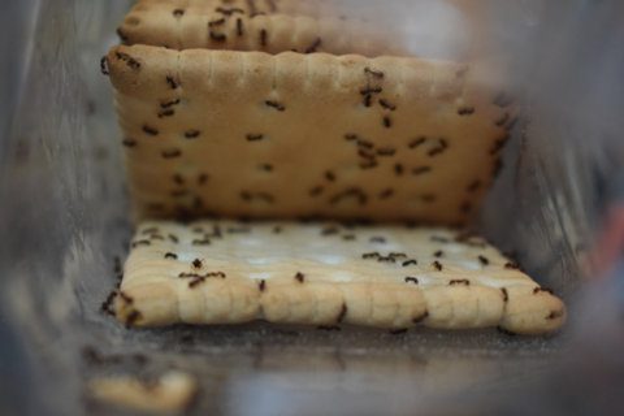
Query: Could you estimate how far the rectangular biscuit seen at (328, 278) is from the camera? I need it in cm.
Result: 16.9
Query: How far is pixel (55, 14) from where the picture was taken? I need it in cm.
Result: 17.1
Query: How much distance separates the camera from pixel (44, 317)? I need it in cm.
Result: 15.8
